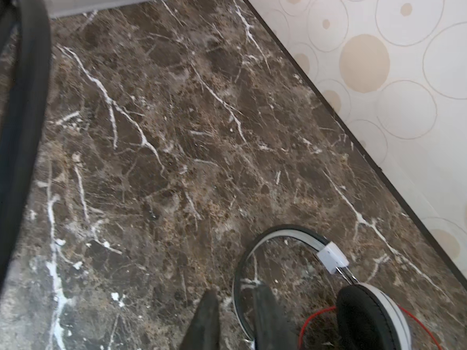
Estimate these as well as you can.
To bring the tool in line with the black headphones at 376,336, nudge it right.
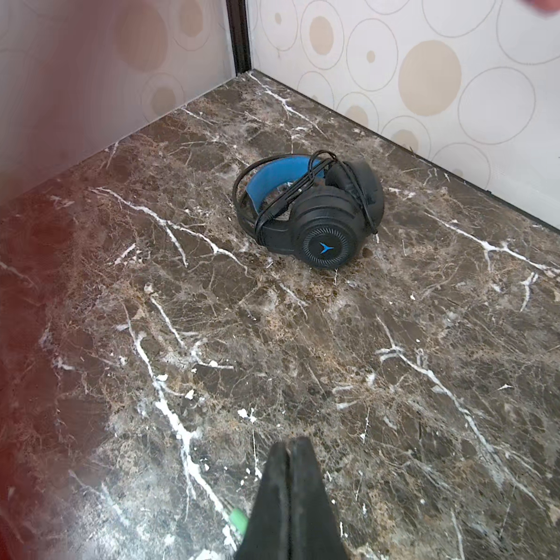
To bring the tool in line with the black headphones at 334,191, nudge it right.
